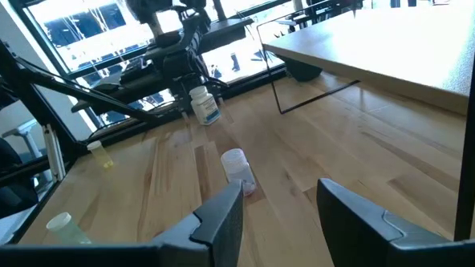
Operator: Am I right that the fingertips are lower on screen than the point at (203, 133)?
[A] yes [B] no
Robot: [A]
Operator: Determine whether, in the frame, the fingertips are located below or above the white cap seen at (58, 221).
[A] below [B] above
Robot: [B]
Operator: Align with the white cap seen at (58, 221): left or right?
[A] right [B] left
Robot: [B]
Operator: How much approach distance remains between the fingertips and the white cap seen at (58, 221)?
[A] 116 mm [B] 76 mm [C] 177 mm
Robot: [C]
